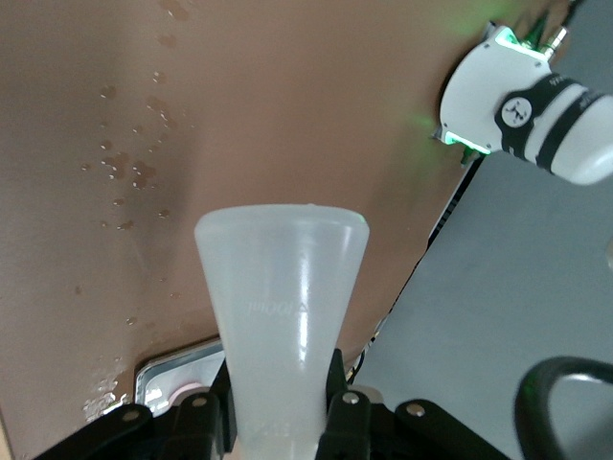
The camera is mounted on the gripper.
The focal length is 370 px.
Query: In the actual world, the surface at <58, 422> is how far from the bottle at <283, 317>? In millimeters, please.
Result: about 566mm
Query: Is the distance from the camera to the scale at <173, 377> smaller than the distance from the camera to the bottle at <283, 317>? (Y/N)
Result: N
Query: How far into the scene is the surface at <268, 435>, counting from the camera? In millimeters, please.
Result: about 126mm
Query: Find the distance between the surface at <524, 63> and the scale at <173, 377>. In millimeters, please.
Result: about 668mm
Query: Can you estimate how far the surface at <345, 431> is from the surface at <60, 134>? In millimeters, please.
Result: about 327mm
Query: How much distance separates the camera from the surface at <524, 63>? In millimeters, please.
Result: about 510mm
